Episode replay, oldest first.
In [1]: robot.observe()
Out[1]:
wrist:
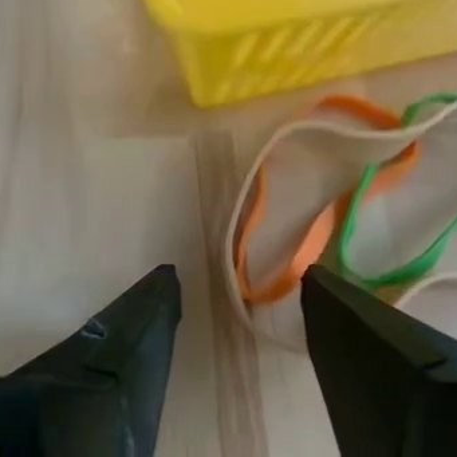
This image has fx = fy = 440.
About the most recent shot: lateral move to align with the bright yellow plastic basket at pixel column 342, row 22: Right by 1.7 cm
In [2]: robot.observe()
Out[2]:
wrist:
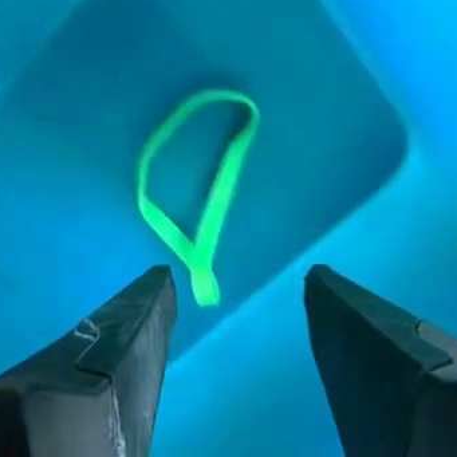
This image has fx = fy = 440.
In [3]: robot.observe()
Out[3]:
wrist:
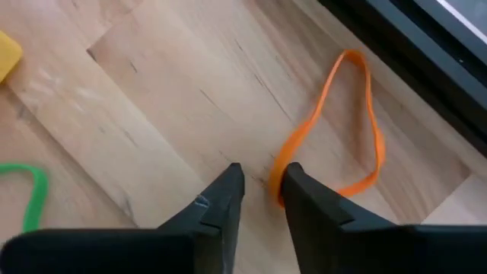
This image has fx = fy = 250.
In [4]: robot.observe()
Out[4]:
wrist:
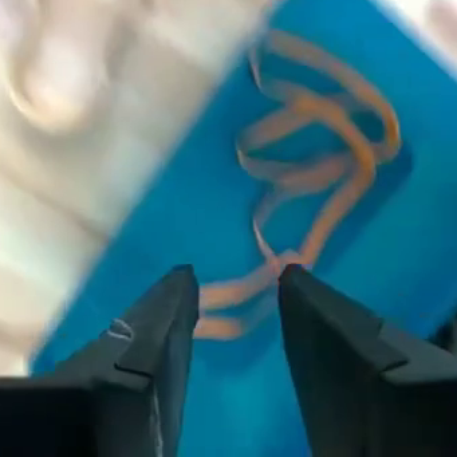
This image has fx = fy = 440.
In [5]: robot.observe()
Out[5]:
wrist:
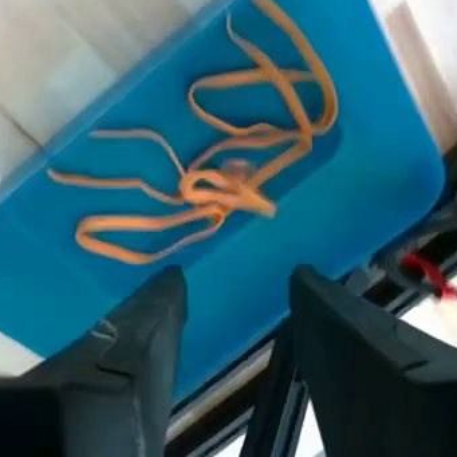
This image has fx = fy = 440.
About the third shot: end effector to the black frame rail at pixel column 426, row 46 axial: 0.5 cm
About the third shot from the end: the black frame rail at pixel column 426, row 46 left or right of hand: Right
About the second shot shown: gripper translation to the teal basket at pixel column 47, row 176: Left by 5.6 cm, then up by 2.1 cm, then forward by 2.6 cm
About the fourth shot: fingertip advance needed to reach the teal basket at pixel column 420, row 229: 11.6 cm
